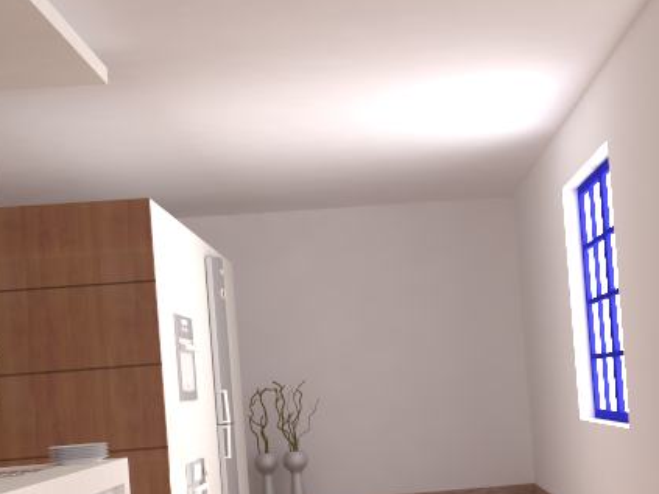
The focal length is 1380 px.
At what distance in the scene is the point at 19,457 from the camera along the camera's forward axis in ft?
22.2

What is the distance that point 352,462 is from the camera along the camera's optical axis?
1136cm

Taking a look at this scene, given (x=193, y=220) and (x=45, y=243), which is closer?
(x=45, y=243)

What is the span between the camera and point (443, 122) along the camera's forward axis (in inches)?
316

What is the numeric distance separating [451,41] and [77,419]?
253 centimetres

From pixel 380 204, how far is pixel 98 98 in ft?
15.9

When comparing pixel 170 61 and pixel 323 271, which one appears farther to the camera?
pixel 323 271

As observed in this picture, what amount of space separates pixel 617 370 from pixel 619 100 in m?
1.76

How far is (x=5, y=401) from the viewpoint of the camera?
6780 millimetres

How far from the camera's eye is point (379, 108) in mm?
7525

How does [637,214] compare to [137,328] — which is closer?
[637,214]

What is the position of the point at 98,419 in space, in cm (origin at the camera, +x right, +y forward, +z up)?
(-109, 676, -83)

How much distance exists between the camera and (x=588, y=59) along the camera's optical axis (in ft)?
21.7

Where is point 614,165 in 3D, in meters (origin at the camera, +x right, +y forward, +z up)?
(1.38, 6.63, 0.40)

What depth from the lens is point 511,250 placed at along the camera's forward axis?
37.7 ft

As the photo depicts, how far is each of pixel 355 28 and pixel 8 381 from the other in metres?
2.43

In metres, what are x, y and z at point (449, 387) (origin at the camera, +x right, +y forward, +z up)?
(0.99, 11.39, -1.16)

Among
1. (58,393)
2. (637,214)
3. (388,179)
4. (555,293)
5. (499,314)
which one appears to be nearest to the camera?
(637,214)

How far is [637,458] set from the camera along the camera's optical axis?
6476 mm

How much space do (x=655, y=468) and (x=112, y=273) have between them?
2737 millimetres

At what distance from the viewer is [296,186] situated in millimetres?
10199

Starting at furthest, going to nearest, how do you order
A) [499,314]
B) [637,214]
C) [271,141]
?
[499,314], [271,141], [637,214]

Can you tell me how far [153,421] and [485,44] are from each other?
2.38m
